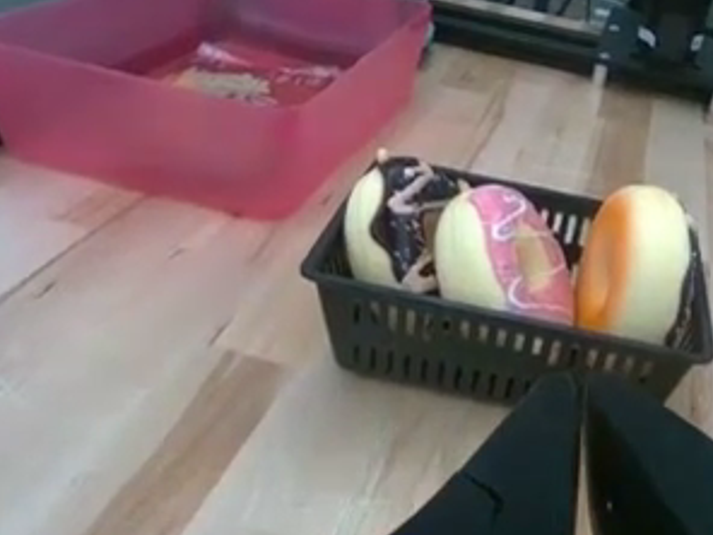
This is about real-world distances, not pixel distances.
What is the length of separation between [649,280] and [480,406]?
0.285 feet

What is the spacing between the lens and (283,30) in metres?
0.648

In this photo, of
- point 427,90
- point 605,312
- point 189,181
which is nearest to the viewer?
point 605,312

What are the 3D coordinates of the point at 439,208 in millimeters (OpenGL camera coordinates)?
(36, 25, -329)

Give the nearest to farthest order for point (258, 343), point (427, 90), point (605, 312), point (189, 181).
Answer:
1. point (605, 312)
2. point (258, 343)
3. point (189, 181)
4. point (427, 90)

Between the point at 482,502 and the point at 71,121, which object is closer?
the point at 482,502

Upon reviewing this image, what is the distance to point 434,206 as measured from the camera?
329mm

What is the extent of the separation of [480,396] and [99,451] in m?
0.141

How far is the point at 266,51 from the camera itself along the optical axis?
65.3cm

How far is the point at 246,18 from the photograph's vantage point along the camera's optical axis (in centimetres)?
65.6

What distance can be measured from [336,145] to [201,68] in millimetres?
189

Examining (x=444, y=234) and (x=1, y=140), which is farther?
(x=1, y=140)

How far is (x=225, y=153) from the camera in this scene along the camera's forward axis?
1.364ft

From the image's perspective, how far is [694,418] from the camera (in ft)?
1.038

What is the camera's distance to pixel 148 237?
1.366ft

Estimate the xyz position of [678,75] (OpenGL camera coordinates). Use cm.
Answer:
(28.6, 17.2, -65.8)

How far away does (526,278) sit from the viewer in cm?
31.3

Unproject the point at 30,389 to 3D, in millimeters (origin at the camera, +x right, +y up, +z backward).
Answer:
(-119, -46, -321)

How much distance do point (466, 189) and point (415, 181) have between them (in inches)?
1.18

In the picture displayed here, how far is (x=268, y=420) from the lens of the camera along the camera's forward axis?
1.017 feet

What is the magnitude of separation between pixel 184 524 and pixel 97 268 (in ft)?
0.519

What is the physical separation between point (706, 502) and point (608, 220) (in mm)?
270

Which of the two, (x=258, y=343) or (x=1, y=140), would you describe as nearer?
(x=258, y=343)
